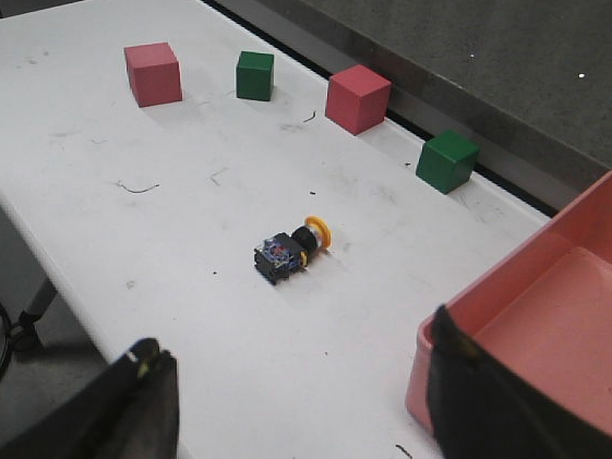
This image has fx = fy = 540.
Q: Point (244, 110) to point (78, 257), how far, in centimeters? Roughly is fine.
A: roughly 32 centimeters
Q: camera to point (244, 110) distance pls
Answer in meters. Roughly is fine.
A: The depth is 0.74 meters.
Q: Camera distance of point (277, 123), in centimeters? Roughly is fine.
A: Its depth is about 73 centimeters.
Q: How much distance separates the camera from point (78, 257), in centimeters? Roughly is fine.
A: Point (78, 257) sits about 53 centimeters away.
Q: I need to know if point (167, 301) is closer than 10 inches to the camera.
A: nope
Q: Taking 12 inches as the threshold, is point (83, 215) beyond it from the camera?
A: yep
